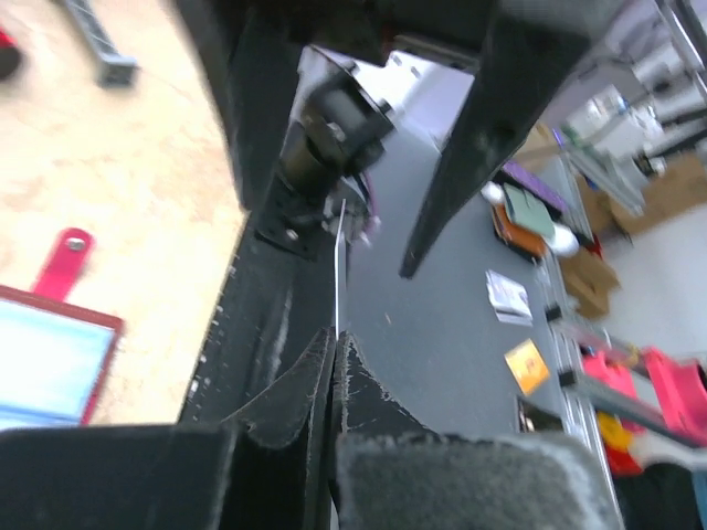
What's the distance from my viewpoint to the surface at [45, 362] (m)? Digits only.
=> 0.270
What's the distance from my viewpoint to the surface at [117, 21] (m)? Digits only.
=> 0.459
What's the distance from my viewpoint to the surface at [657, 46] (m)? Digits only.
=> 0.661
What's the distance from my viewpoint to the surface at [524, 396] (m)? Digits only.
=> 0.567
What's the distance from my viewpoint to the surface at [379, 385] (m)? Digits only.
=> 0.095
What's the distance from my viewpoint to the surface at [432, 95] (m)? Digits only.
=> 0.709
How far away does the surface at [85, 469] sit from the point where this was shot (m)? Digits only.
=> 0.030
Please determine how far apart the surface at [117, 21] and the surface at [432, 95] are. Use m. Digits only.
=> 0.456
